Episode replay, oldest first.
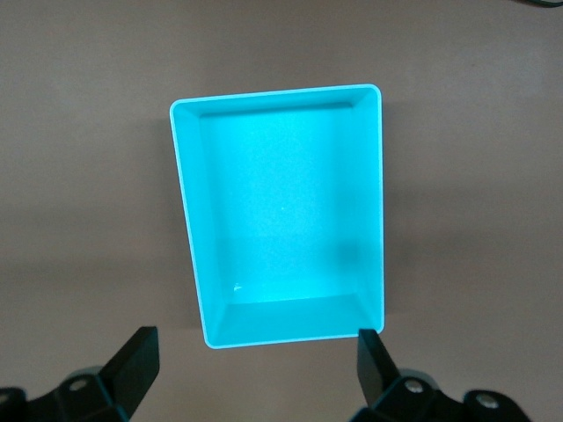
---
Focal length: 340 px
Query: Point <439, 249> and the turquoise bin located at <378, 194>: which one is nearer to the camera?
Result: turquoise bin located at <378, 194>
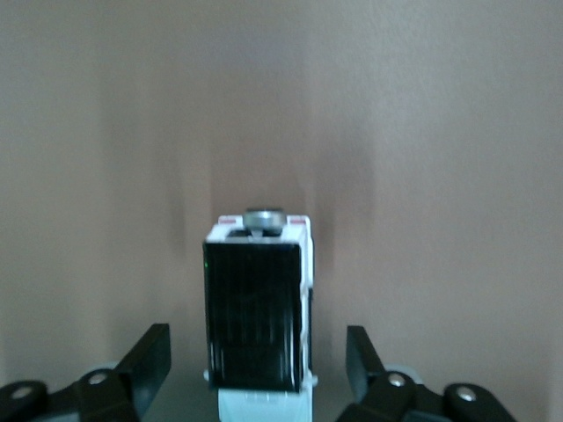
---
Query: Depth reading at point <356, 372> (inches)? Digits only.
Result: 5.1
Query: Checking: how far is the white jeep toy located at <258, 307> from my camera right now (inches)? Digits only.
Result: 5.0
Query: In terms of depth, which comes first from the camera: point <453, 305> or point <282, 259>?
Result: point <282, 259>
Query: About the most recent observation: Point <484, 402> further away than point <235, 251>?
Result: no
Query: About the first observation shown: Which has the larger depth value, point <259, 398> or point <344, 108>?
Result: point <259, 398>
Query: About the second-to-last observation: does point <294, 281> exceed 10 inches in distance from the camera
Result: yes
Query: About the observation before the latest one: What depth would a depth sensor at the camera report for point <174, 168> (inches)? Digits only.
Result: 17.2
